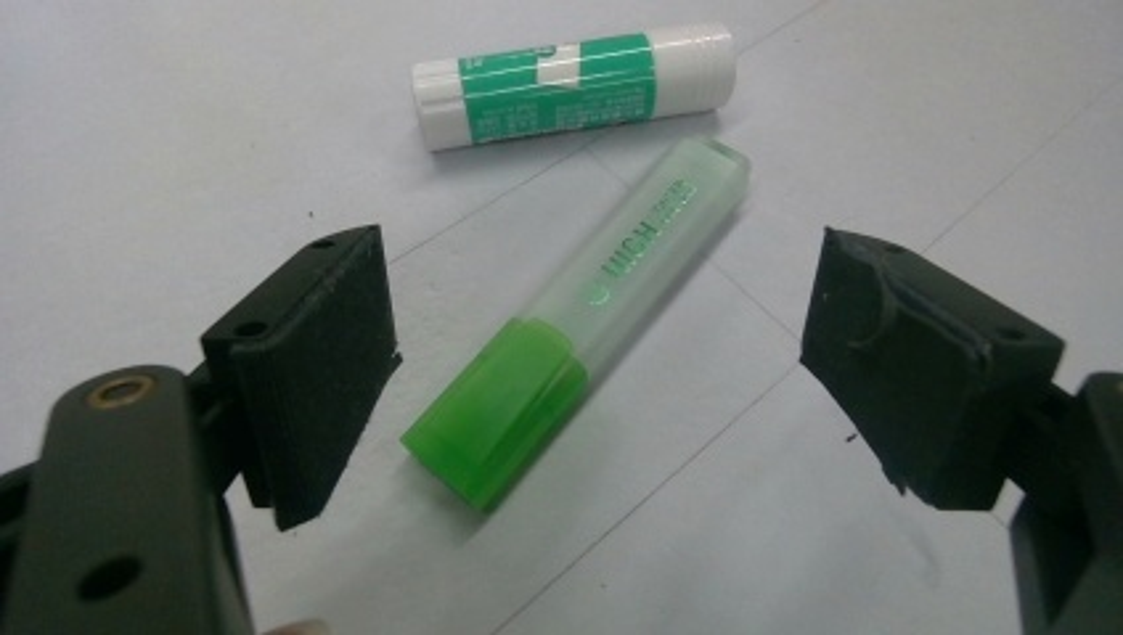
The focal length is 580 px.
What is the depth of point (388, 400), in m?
0.143
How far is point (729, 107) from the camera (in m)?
0.190
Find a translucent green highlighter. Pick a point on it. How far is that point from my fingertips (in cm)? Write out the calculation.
Where the fingertips would meet: pixel (586, 292), depth ≈ 10.8 cm
Translucent green highlighter: pixel (501, 411), depth ≈ 12.7 cm
Ahead = object depth - fingertip depth = 12.7 - 10.8 = 1.9 cm
Right of the fingertips ≈ -1.8 cm
Down from the fingertips ≈ 2.5 cm
Straight-line distance = √(ahead² + right² + down²) = √(1.9² + (-1.8)² + 2.5²) = 3.6 cm
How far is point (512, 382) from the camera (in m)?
0.130
